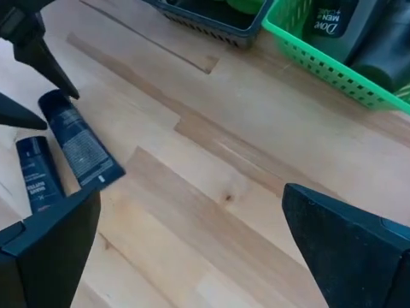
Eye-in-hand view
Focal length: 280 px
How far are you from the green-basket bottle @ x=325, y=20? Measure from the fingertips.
6.1 inches from the fingertips.
